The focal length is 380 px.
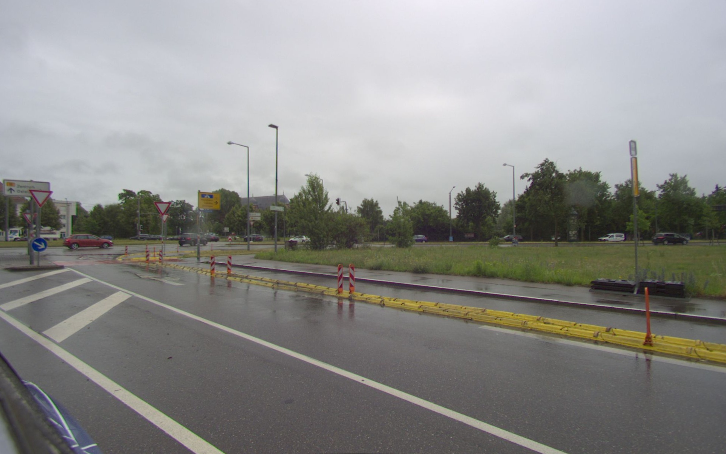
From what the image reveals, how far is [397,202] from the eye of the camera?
7536 cm

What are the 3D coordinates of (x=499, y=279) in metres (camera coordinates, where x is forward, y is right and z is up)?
(11.72, 4.42, -1.62)

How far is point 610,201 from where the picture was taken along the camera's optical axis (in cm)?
6646

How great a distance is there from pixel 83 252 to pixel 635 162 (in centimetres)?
4502

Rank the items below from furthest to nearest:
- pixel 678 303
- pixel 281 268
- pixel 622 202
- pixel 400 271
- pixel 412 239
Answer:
pixel 622 202, pixel 412 239, pixel 281 268, pixel 400 271, pixel 678 303

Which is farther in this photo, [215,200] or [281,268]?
[215,200]

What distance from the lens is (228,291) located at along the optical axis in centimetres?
1469

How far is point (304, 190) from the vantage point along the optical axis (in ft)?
100

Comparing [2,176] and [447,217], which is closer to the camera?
[2,176]

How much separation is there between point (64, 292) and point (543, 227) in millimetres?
79799

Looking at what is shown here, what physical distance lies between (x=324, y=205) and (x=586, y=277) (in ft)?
70.9

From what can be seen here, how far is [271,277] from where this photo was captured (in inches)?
580

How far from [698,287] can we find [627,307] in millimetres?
1512

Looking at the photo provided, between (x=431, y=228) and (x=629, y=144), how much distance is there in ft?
227

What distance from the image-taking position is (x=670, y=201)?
71.5 metres

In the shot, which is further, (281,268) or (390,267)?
(281,268)

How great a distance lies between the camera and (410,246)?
35422 millimetres

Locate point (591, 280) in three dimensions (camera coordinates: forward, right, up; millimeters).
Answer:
(10277, 6382, -1445)

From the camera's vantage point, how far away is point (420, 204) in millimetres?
70129

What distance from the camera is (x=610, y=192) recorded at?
66.9m

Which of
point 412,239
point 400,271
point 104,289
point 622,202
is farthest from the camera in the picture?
point 622,202

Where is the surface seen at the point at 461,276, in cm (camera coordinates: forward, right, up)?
(1260, 349, -165)

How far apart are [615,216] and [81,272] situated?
82.8 meters
